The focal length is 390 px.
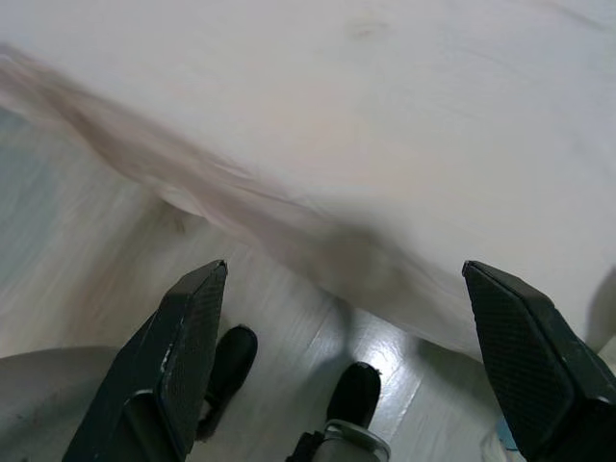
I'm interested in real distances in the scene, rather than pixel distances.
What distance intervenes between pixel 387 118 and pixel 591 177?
118 mm

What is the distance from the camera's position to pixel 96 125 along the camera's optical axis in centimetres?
33.6

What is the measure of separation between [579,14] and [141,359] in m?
0.303

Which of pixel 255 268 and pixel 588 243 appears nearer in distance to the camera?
pixel 588 243

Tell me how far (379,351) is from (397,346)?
0.101 ft

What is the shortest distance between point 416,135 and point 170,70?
7.05 inches

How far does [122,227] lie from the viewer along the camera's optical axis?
30.18 inches

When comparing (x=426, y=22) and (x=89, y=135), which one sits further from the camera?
(x=89, y=135)

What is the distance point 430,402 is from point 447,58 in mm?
534

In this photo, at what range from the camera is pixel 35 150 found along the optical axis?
0.870 metres

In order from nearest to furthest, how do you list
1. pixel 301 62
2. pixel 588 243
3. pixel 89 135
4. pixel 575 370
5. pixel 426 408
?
pixel 575 370 → pixel 588 243 → pixel 301 62 → pixel 89 135 → pixel 426 408

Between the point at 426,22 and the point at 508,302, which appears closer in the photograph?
the point at 508,302

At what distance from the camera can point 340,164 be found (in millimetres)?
244

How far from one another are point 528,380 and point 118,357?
7.9 centimetres

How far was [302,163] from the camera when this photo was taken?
251 mm

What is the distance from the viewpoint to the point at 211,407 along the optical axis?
627 millimetres

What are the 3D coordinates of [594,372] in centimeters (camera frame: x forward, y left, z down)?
(6.8, -5.0, 2.6)

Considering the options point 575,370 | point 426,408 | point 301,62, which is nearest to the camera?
point 575,370

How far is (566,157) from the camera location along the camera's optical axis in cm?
21.9

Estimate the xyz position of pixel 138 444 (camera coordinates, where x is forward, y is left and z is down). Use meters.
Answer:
(0.066, 0.029, 0.037)

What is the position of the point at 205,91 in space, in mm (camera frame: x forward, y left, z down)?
(272, 70, -94)

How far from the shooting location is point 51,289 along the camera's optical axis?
0.758m

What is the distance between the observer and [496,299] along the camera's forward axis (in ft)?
0.303
